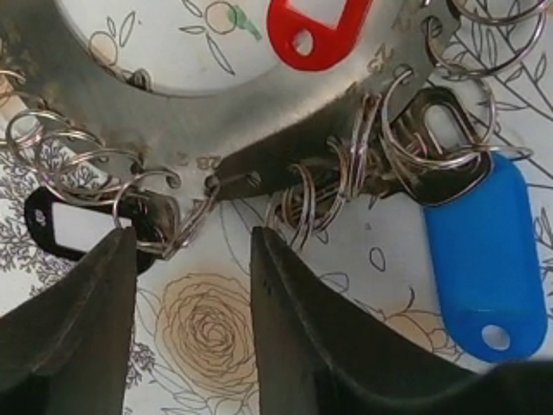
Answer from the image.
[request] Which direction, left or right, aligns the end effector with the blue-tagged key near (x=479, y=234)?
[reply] right
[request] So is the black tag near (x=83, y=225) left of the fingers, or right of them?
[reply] left
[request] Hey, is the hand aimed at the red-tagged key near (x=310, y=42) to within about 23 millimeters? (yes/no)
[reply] no
